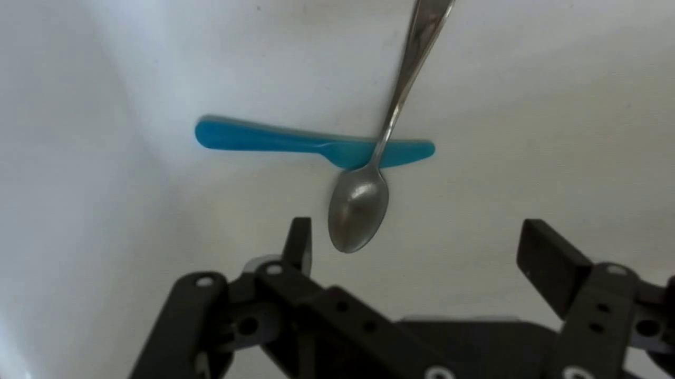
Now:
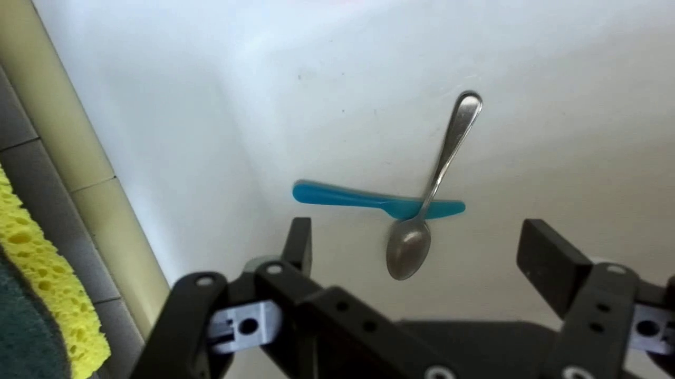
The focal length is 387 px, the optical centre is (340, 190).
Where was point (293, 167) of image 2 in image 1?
[195, 96]
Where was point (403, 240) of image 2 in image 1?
[350, 197]
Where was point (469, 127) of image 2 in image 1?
[438, 31]
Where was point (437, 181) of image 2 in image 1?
[395, 114]
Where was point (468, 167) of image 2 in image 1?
[436, 91]
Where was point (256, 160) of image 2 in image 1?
[136, 83]
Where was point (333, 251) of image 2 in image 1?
[258, 215]
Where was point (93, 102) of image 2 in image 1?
out of view
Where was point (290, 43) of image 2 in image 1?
out of view
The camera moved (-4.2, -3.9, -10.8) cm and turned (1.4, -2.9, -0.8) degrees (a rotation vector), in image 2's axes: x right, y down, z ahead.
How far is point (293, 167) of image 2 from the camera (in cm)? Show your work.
In image 1: (195, 96)
Lens distortion: small
Corrected for the turn = (195, 96) rotated by (-1.4, 2.9, 0.8) degrees = (219, 106)
Shift in x = 219 − 293 = -74 px
Pixels from centre = 219 − 340 = -121 px
Depth = (focal length × move right − pixels from centre × move ahead) / shift = (387 × (-4.2) − (-121) × (-10.8)) / (-74) = (-1625.4 − 1306.8) / (-74) = -2932.2 / (-74) = 39.6 cm
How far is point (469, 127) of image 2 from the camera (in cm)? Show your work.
In image 1: (438, 31)
Lens distortion: small
Corrected for the turn = (438, 31) rotated by (-1.4, 2.9, 0.8) degrees = (460, 41)
Shift in y = 41 − 127 = -86 px
Pixels from centre = 41 − 190 = -149 px
Depth = (focal length × move down − pixels from centre × move ahead) / shift = (387 × (-3.9) − (-149) × (-10.8)) / (-86) = (-1509.3 − 1609.2) / (-86) = -3118.5 / (-86) = 36.3 cm
